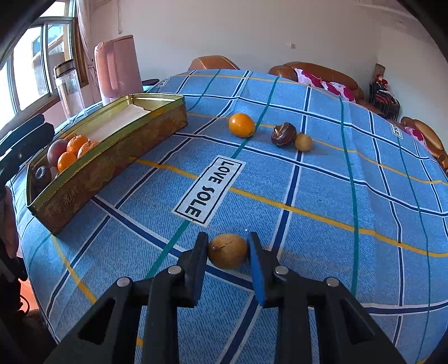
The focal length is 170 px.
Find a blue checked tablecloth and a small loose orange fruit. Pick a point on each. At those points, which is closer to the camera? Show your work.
Blue checked tablecloth: at (322, 179), depth ≈ 18.3 cm
Small loose orange fruit: at (241, 125), depth ≈ 22.8 cm
Comparison: 18.3 < 22.8
Closer: blue checked tablecloth
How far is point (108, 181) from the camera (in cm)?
18.4
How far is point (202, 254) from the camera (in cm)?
9.4
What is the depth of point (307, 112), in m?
0.284
